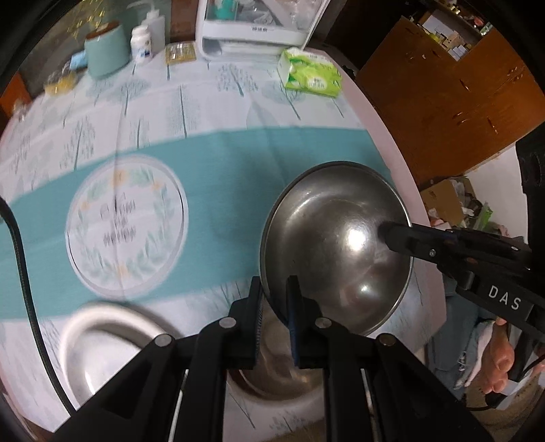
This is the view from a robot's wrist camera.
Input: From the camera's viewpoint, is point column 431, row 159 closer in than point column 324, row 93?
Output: No
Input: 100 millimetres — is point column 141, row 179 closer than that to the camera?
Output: No
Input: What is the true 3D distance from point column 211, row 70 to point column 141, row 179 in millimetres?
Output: About 290 millimetres
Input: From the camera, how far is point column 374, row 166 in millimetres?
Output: About 370 millimetres
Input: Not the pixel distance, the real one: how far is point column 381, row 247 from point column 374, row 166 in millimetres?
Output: About 304 millimetres
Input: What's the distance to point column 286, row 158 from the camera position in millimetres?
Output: About 317 millimetres
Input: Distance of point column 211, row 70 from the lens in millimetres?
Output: About 337 millimetres
